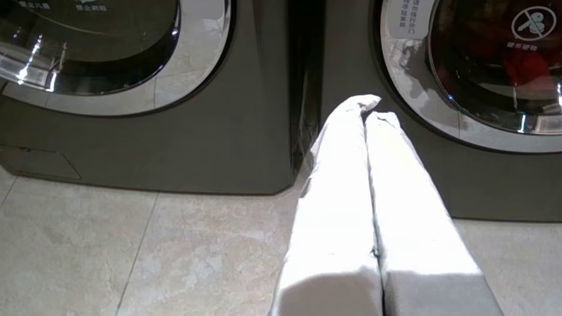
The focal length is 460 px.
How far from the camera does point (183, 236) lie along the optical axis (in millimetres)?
1065

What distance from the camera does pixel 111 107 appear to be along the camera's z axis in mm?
824

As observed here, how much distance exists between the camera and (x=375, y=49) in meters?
0.642

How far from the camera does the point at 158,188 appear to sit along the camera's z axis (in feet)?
3.600

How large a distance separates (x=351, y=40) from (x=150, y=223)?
26.41 inches

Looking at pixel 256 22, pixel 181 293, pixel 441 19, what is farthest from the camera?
pixel 181 293

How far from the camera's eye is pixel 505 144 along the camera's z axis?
0.764 meters

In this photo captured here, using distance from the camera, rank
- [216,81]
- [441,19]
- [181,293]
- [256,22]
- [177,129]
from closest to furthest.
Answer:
[441,19] < [256,22] < [216,81] < [177,129] < [181,293]

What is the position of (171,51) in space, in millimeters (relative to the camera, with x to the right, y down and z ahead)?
(-161, -158, 703)

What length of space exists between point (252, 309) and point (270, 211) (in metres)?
0.224

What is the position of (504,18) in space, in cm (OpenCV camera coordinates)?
(28.9, -18.2, 57.5)

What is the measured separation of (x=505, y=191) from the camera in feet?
3.027

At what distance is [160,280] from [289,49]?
582mm

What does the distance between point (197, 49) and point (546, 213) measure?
2.685ft

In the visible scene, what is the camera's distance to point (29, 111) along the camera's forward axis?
0.886m

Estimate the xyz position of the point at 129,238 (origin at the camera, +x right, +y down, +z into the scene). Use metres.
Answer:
(-0.334, 0.179, 1.070)

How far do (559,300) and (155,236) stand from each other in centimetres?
88.8

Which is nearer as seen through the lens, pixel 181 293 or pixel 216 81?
pixel 216 81

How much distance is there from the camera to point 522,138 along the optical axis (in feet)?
2.444

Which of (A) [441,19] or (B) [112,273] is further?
(B) [112,273]

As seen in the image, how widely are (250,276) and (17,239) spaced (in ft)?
1.737

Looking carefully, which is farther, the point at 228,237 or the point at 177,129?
the point at 228,237

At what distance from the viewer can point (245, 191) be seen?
1.083m
